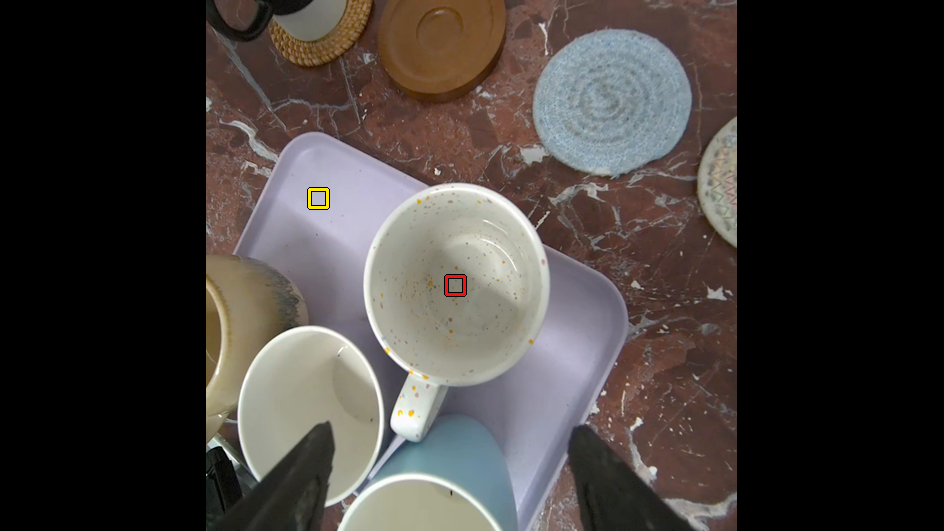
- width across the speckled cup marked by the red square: 87 mm
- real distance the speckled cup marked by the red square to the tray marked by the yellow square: 145 mm
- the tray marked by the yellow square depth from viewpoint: 267 mm
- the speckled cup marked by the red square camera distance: 229 mm
